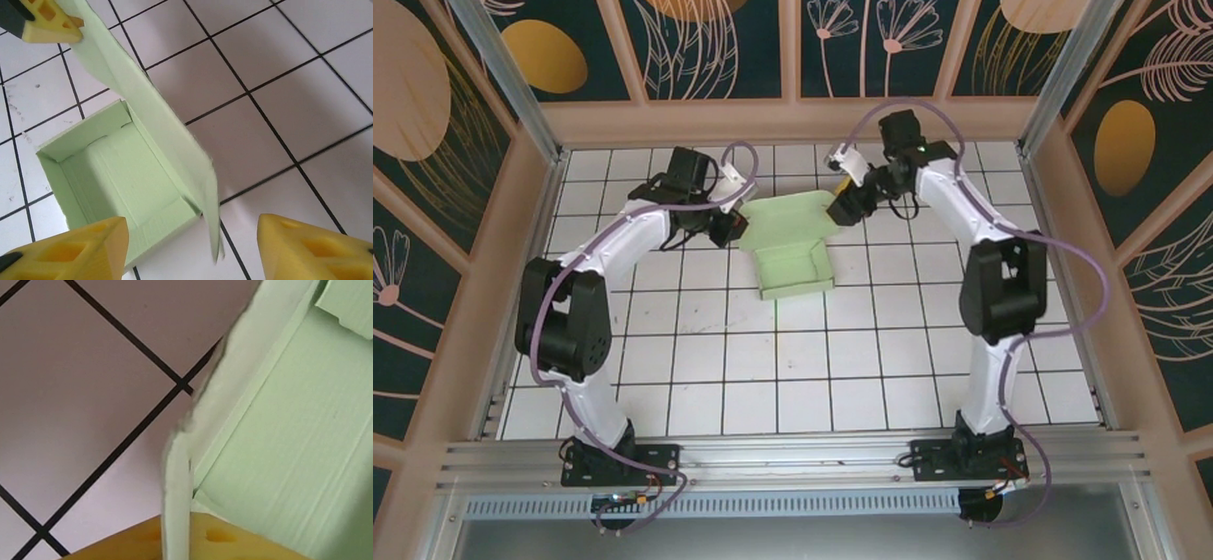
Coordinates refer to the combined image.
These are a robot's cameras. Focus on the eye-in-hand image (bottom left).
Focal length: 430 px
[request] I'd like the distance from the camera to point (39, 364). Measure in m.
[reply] About 0.218 m
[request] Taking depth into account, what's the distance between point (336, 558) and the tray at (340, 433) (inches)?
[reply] About 2.5 in
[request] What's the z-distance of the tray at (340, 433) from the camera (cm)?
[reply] About 23.4 cm
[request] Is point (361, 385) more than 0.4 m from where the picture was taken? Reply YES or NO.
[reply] NO
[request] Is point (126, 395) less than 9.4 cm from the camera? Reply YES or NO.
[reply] NO
